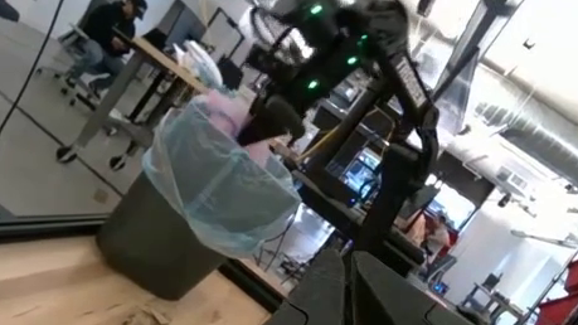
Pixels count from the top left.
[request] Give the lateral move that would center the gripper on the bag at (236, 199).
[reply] left by 10.9 centimetres
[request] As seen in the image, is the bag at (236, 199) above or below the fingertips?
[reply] above
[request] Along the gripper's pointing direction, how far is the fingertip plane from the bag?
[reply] 39.0 centimetres
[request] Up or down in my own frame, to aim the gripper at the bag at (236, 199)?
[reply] down
